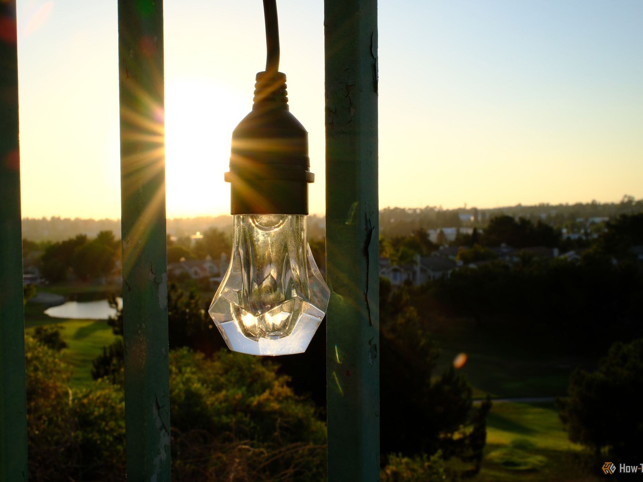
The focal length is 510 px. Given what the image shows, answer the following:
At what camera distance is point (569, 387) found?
12.7 metres

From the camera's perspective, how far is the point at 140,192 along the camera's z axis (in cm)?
60

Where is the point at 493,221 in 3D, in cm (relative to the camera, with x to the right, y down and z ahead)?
(1304, -148, 3849)

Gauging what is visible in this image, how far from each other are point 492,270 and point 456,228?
30.9m

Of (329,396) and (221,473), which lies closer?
(329,396)

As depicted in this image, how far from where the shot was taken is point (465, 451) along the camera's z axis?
443 inches

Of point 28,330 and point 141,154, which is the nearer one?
point 141,154

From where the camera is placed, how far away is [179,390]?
7.08m

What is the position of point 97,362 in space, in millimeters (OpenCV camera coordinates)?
(-5238, 2835, 11795)

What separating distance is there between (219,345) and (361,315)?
12.6 metres

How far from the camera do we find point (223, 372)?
32.7 feet

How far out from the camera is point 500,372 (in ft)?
69.0

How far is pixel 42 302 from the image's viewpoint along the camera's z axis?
2018 cm

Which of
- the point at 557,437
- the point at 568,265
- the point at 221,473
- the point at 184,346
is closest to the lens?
the point at 221,473

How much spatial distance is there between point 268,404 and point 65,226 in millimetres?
11716

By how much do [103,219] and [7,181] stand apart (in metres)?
13.1

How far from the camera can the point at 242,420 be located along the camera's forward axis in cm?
681

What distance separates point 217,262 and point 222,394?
1692 cm

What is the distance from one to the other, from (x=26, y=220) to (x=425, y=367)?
371 inches

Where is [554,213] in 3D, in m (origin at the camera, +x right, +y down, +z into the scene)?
(26.09, -3.11, 56.79)

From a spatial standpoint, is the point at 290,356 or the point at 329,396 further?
the point at 290,356

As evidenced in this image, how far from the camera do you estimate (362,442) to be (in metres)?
0.56

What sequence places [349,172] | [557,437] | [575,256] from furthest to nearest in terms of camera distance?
[575,256] > [557,437] > [349,172]
